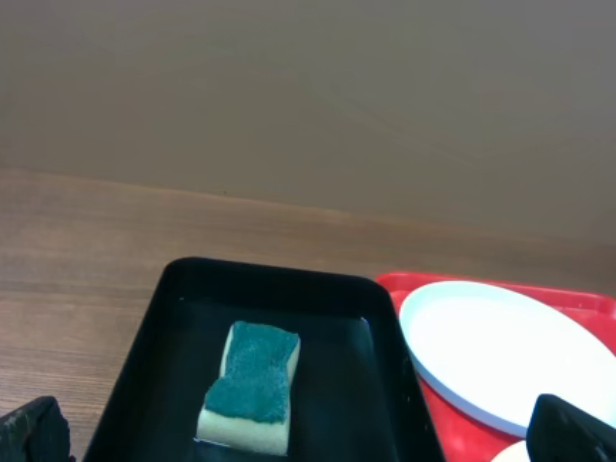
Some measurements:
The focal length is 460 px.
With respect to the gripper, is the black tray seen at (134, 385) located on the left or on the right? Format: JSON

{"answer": "left"}

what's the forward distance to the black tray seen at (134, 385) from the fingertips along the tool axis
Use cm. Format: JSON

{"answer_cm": 15.2}

